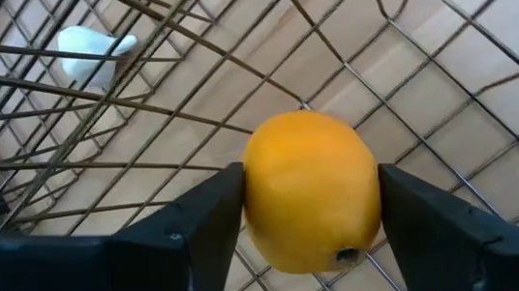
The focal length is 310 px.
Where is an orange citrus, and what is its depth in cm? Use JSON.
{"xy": [313, 191], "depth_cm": 9.0}
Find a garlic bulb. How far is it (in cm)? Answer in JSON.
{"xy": [91, 49], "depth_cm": 18.5}
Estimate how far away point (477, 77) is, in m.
0.14
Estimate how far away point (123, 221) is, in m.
0.21
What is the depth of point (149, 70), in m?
0.20
